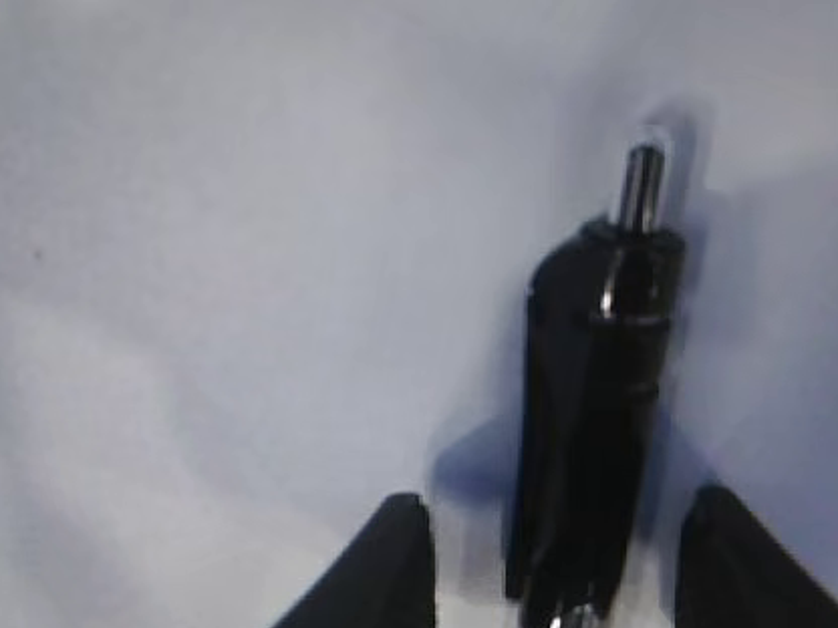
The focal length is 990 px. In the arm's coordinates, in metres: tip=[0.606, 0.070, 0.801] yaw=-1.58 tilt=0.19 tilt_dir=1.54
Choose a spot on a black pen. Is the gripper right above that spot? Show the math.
Black pen: pixel (603, 290)
Spot straight below the gripper: (550, 518)
Error right in the image ≈ 0.006 m
Error up in the image ≈ 0.032 m
Image right, in the arm's axes = (cos(yaw), sin(yaw)) = (cos(-1.58), sin(-1.58)) = (-0.009, -1.000)
Image up, in the arm's axes = (-sin(yaw), cos(yaw)) = (1.000, -0.009)
Move = error right * image right + error up * image up = 0.006 * (-0.009, -1.000) + 0.032 * (1.000, -0.009) = (0.032, -0.006) m
Target = tip + move = (0.606, 0.070) + (0.032, -0.006) = (0.638, 0.064) m
Distance to move = sqrt(0.032^2 + (-0.006)^2) = 0.033 m
Lined up (within 0.02 m)? 0.033 >= 0.02, so no
